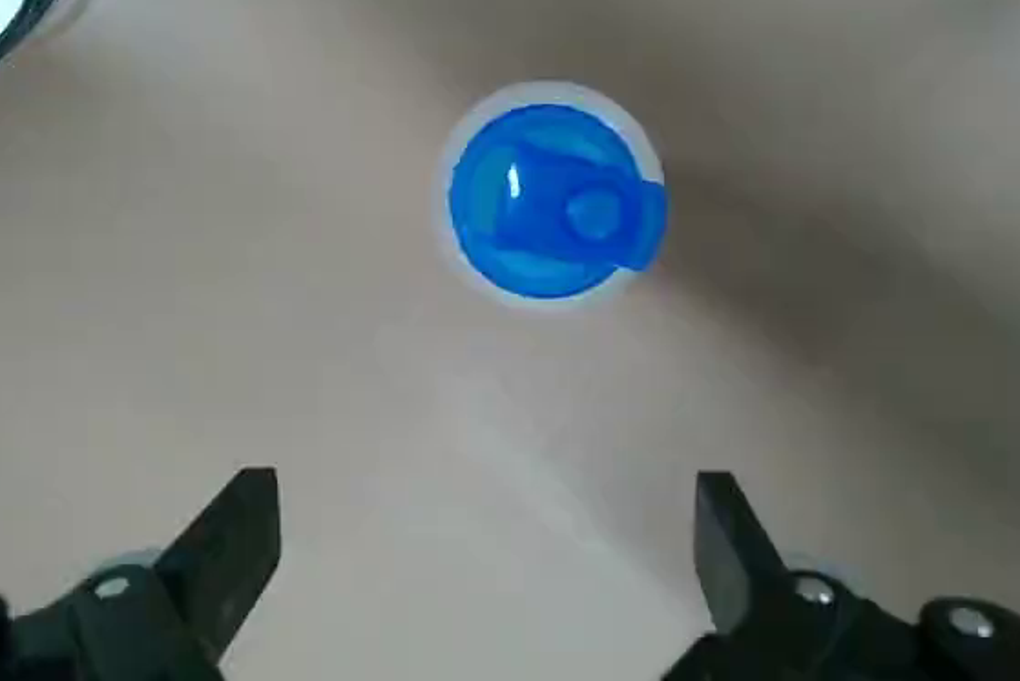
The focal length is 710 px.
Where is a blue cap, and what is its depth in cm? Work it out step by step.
Pixel: (555, 207)
Opposite edges: (518, 108), (589, 288)
Apparent size = √((589 − 518)² + (288 − 108)²) = 193 px
True size ≈ 6.1 cm
Depth = focal length × true size / apparent size = 710 × 6.1 / 193 = 22.4 cm
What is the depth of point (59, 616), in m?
0.095
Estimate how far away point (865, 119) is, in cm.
44.9
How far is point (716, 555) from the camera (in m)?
0.122
